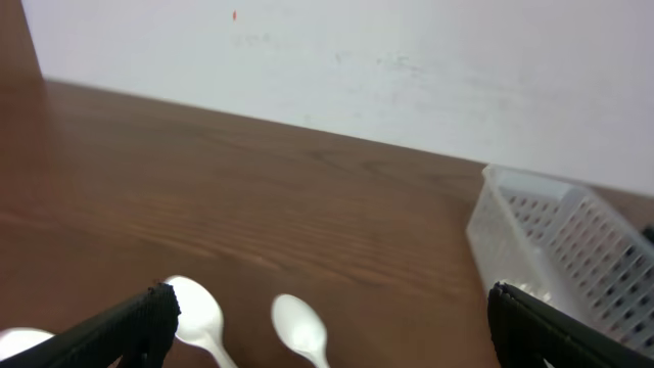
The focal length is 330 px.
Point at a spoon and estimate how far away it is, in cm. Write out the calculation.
Location: (300, 328)
Edge pixels: (287, 347), (318, 316)
Size in the image = √((318 − 287)² + (347 − 316)²) = 44 px
Physical size ≈ 3.5 cm
Distance from the camera = focal length × physical size ÷ size in the image = 330 × 3.5 ÷ 44 = 26.2 cm
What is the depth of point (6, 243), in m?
0.29
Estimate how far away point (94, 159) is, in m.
0.42
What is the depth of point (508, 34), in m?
0.51
